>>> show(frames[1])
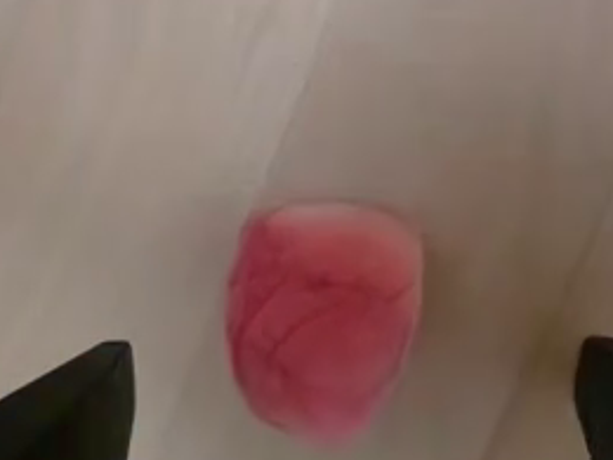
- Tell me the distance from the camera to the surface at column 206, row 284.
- 10.8 cm
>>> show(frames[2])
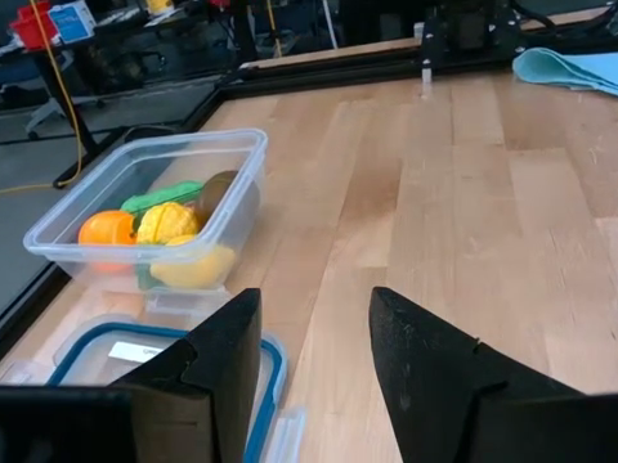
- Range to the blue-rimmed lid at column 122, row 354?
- 27.9 cm
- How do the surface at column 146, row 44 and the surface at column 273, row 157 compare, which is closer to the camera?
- The surface at column 273, row 157
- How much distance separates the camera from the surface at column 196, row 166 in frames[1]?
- 10.7 cm
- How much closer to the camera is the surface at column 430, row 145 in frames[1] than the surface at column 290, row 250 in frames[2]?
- 24.3 cm
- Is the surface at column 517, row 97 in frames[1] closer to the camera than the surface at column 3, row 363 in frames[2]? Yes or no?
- Yes
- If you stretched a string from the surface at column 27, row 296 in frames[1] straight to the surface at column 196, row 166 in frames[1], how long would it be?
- 3.3 cm
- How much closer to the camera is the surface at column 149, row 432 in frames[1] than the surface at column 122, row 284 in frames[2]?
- 21.8 cm
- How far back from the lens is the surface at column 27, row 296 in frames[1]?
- 11.2 cm
